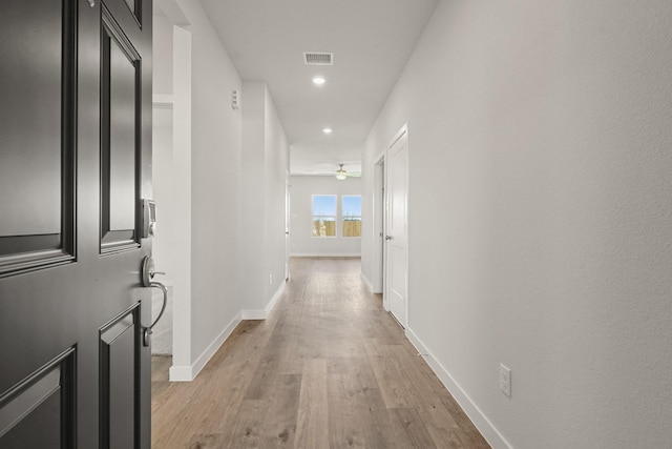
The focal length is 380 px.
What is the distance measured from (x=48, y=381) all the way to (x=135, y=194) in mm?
531

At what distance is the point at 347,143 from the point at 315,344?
4.90m

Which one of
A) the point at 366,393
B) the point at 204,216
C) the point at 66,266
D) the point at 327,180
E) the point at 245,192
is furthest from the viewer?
the point at 327,180

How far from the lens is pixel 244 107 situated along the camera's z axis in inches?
165

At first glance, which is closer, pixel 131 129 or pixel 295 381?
pixel 131 129

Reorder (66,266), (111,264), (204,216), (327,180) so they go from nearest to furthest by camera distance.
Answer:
(66,266) < (111,264) < (204,216) < (327,180)

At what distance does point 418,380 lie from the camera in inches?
101

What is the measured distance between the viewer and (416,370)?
8.95 ft

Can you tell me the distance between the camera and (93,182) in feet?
2.57

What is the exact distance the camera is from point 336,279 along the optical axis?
7312 millimetres

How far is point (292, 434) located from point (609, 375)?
1.41m

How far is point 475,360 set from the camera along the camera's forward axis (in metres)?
2.01

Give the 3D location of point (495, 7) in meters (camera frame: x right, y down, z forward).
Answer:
(0.77, -1.05, 1.83)

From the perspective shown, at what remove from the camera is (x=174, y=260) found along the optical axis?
253cm

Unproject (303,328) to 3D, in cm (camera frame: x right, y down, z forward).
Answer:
(-32, 105, 381)

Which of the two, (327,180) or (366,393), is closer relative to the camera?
(366,393)

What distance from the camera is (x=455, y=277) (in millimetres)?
2316

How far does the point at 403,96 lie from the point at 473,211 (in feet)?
7.13

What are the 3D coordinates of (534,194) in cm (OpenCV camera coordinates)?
(77, -12, 146)

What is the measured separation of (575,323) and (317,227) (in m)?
11.2

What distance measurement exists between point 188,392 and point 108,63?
81.3 inches

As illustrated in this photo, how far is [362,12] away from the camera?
2818mm

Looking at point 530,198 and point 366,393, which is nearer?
point 530,198
